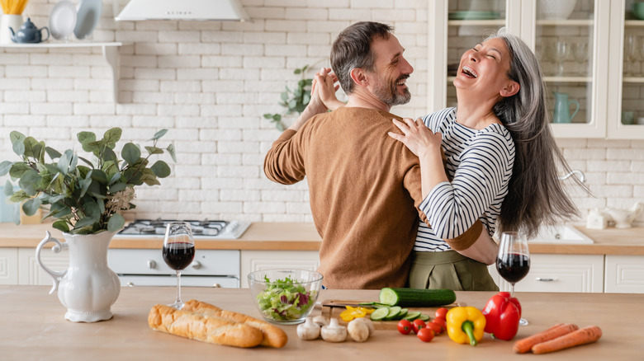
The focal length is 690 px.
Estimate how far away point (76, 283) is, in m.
1.74
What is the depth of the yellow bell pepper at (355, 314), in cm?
172.9
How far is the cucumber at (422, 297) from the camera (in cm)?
183.0
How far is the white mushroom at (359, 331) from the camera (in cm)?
158.3
